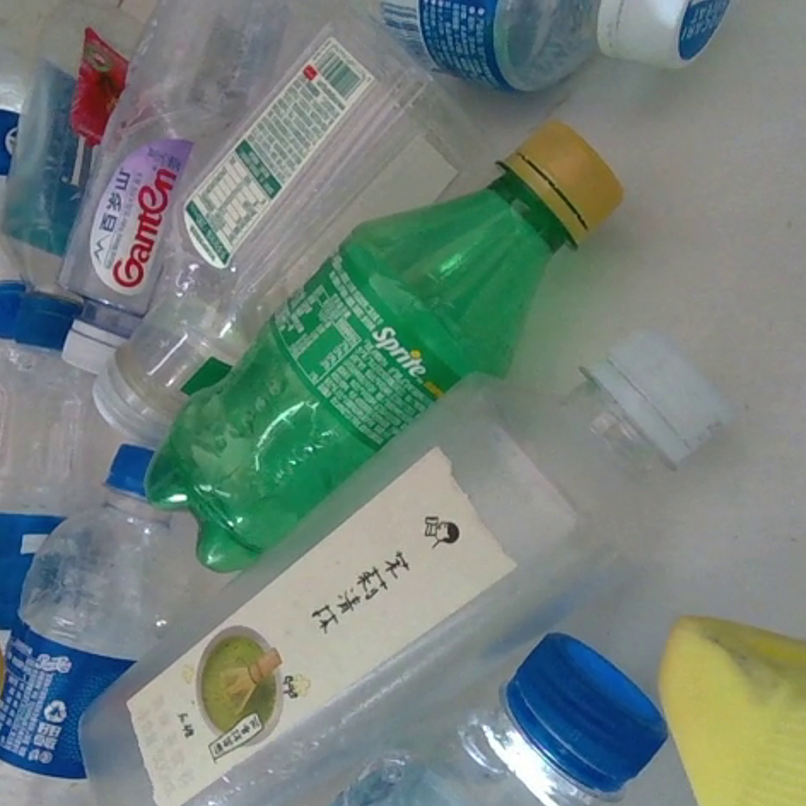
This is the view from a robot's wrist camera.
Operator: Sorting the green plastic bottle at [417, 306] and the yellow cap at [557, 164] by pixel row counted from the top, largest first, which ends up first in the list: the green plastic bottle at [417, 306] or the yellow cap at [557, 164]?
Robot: the green plastic bottle
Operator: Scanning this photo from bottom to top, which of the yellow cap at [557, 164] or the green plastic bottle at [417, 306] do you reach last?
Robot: the yellow cap
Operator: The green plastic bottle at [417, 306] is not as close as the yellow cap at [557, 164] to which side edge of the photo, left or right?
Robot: right
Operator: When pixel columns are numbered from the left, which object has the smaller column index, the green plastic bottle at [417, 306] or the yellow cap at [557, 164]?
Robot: the green plastic bottle
